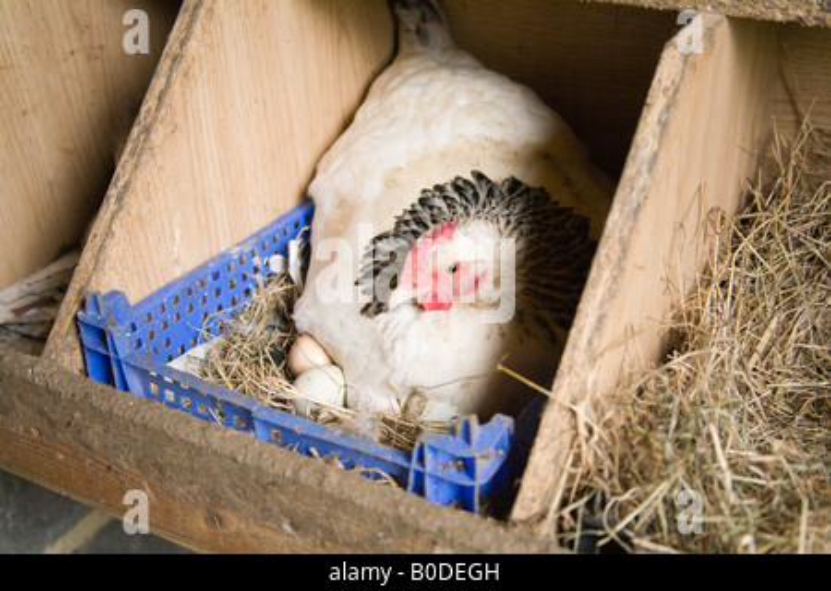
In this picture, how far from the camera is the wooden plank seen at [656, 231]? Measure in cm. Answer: 92.6
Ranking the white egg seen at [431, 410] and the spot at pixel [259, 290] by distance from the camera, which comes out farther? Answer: spot at pixel [259, 290]
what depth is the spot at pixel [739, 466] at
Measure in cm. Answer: 91.3
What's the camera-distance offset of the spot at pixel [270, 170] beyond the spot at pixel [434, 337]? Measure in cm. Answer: 16.4
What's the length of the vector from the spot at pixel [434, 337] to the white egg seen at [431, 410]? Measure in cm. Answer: 5.9
